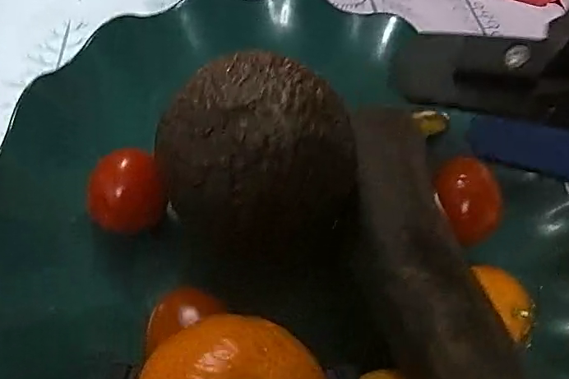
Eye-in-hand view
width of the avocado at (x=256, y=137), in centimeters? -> 5.6
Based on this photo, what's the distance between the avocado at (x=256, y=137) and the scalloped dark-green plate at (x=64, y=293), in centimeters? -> 7.5
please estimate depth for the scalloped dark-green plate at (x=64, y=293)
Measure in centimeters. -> 15.1
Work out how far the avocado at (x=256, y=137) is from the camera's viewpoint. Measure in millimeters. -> 128
